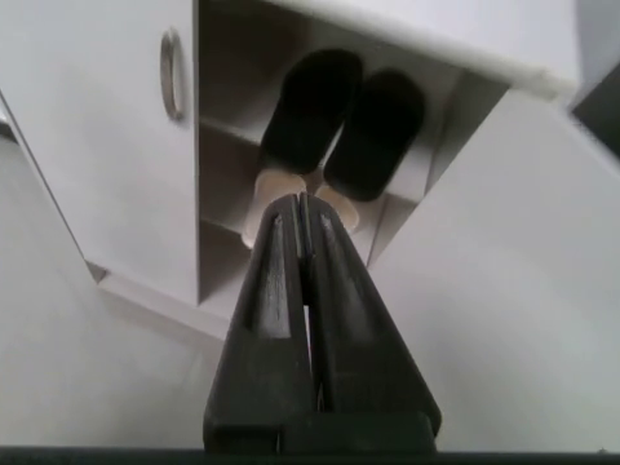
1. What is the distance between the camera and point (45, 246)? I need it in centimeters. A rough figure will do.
approx. 111 centimeters
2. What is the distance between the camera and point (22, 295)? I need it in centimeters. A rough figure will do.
approx. 103 centimeters
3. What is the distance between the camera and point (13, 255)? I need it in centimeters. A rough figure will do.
approx. 109 centimeters
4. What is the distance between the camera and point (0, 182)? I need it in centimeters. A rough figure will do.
approx. 116 centimeters
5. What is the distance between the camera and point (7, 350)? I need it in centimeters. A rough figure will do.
approx. 95 centimeters
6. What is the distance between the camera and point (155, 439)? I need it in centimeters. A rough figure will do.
approx. 92 centimeters
